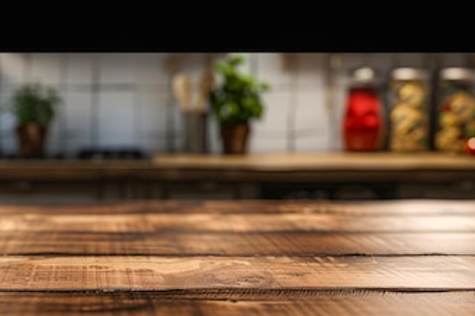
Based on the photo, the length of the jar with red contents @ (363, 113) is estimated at 0.23 m.
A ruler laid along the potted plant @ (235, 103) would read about 0.27 m.
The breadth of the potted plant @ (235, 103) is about 0.14 m.
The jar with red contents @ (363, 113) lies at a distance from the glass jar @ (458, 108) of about 0.26 m.
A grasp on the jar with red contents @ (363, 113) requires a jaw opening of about 0.10 m.
